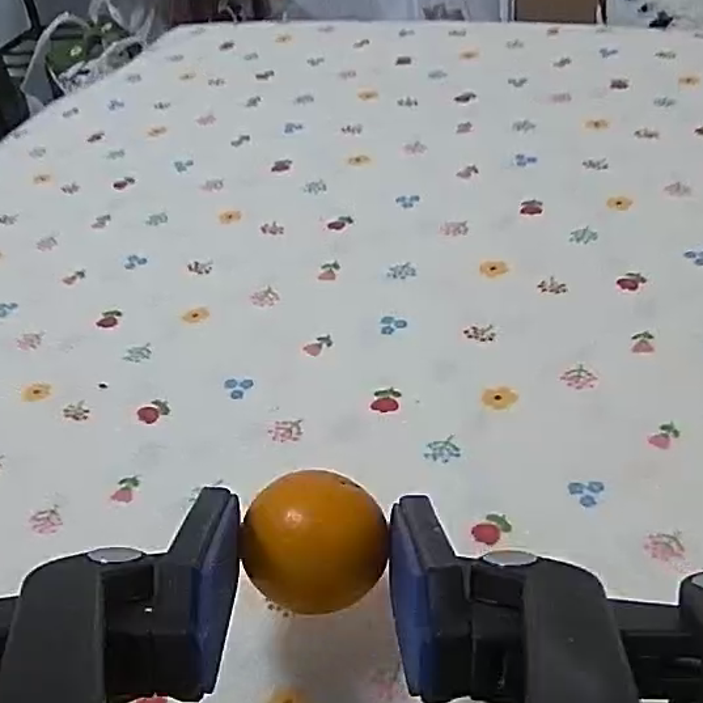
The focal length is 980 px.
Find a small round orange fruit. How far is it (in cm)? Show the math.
Position in the image: (310, 528)
Edges: (313, 470), (313, 614)
Span in the image = 614 - 470 = 144 px
Physical span ≈ 2.1 cm
Distance = focal length × physical span / span in the image = 980 × 2.1 / 144 = 14.3 cm
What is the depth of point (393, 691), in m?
0.165
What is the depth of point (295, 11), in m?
1.637
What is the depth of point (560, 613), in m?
0.086
